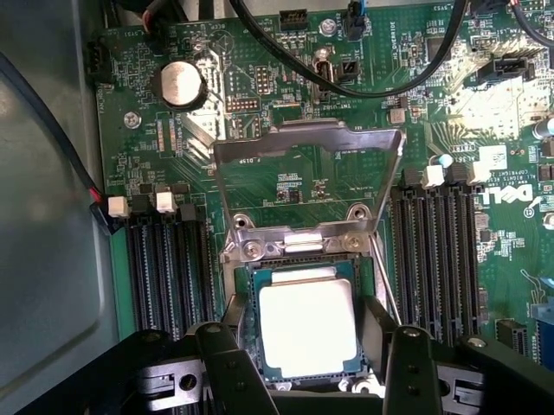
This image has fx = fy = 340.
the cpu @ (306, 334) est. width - 4.3 centimetres
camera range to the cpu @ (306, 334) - 15.6 centimetres
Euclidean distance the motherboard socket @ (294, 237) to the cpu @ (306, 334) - 4.5 centimetres
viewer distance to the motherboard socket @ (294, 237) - 15.8 centimetres
